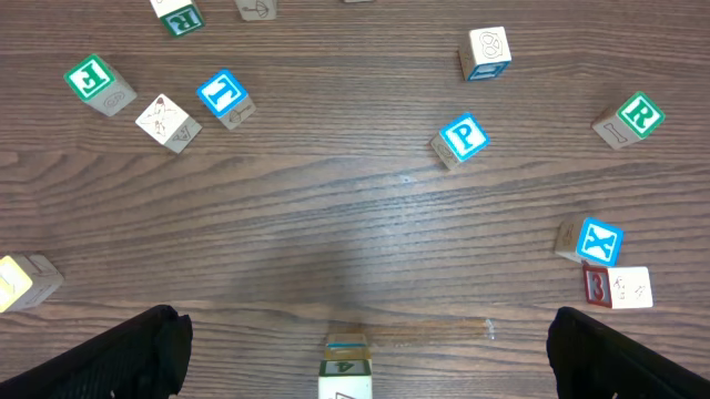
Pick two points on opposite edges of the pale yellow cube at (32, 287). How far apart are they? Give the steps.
Actual size ≈ 4.0 cm
Opposite edges: (32, 254), (32, 307)
Apparent size = 307 - 254 = 53 px
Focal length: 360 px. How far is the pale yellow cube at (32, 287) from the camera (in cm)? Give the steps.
Distance = focal length * actual size / apparent size = 360 * 4.0 / 53 = 27.2 cm
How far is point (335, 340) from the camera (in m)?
0.261
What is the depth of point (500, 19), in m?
0.326
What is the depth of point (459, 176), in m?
0.304
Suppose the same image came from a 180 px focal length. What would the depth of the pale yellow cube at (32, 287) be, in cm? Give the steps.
Distance = focal length * actual size / apparent size = 180 * 4.0 / 53 = 13.6 cm
